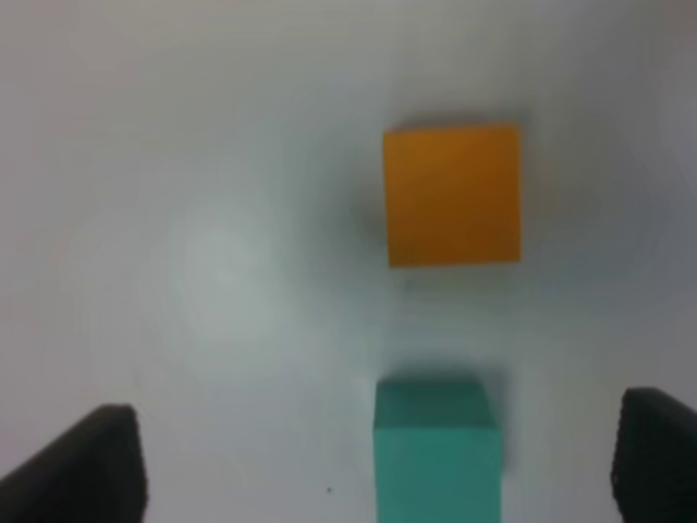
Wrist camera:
- Pixel [256, 51] — depth?
- About 9.1 inches
- Tell me the distance between pixel [427, 63] and the orange cube seen at [452, 195].
- About 2.3 inches
- Distance of pixel [353, 162] relative to pixel [256, 51]?
- About 2.0 inches
- pixel [411, 318] further from lens than the orange cube seen at [452, 195]
- Yes
- Give me the depth of pixel [427, 63].
- About 9.0 inches
- Taking depth into account, what's the distance between pixel [411, 318] and pixel [405, 493]?
- About 2.4 inches
